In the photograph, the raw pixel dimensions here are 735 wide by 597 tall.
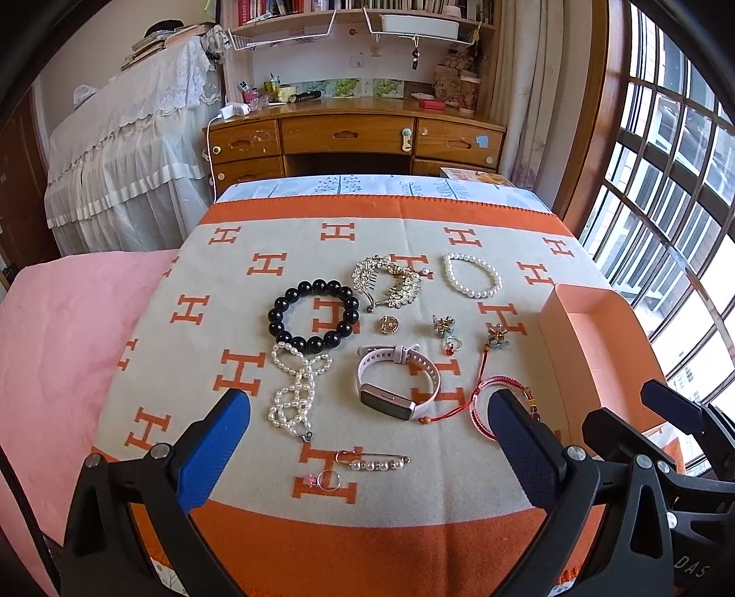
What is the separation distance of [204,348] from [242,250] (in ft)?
0.518

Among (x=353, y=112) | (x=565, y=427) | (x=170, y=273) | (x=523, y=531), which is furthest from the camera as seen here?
(x=353, y=112)

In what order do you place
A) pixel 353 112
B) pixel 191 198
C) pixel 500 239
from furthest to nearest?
1. pixel 191 198
2. pixel 353 112
3. pixel 500 239

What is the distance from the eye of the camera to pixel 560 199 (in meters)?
0.742

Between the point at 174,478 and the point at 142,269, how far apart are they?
727 mm

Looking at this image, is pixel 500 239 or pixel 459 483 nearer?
pixel 459 483

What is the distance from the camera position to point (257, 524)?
0.150m

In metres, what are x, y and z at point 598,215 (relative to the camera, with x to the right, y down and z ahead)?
(0.811, -0.335, 0.692)

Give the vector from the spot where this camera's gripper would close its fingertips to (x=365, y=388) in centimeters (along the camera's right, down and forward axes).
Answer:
(0.0, 2.2, 7.4)

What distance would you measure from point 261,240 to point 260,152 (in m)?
0.816

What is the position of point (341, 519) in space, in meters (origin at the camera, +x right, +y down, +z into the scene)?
(-0.017, 0.144, 0.157)

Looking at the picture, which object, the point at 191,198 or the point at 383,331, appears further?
the point at 191,198

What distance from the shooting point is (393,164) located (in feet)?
3.207

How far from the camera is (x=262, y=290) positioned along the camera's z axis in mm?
302

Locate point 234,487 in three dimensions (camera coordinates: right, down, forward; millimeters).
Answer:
(-99, 133, 167)

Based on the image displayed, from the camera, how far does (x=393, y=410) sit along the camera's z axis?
203mm

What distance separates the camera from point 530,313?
0.923 ft

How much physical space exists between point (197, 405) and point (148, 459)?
0.593ft

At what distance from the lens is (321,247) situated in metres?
0.352

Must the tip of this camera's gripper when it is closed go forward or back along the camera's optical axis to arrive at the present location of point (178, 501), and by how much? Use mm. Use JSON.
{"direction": "back", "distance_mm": 86}

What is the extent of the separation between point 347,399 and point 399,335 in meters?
0.079

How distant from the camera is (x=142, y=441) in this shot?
0.585 ft

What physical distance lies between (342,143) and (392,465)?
103.8cm

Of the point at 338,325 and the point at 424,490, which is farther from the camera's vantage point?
the point at 338,325

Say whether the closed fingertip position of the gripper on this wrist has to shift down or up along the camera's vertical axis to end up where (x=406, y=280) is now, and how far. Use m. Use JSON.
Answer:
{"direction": "up", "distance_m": 0.069}

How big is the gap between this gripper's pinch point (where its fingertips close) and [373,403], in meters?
0.087

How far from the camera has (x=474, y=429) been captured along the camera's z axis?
201mm
